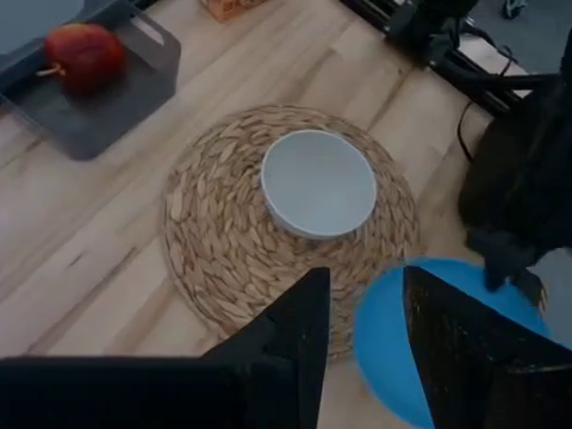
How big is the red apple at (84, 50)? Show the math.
True size ≈ 8.3 cm
Endpoints: (84, 24), (84, 94)
Size in the image = 94 - 24 = 70 px
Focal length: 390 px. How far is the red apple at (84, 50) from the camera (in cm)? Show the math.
Distance = focal length × true size / size in the image = 390 × 8.3 / 70 = 46.2 cm
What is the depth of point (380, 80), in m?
0.70
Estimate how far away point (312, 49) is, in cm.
67.9
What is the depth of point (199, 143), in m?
0.53
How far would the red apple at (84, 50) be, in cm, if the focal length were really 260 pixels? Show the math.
Distance = focal length × true size / size in the image = 260 × 8.3 / 70 = 30.8 cm
